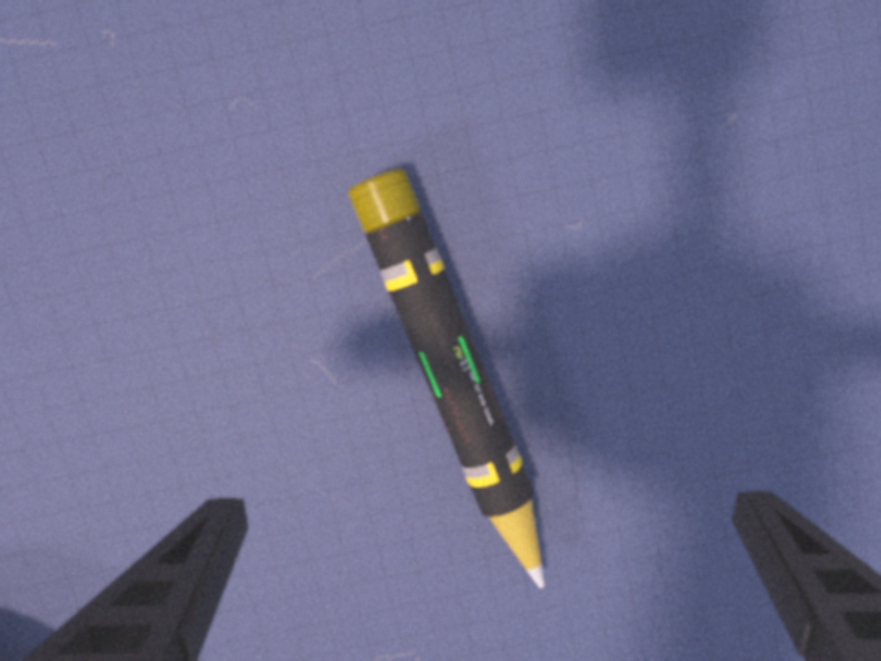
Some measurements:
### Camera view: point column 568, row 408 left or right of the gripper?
Right.

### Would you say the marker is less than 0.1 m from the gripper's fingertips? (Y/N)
Y.

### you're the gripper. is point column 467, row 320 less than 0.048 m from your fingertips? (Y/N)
N.

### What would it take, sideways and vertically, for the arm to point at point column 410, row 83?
0.019 m to the left, 0.058 m up.

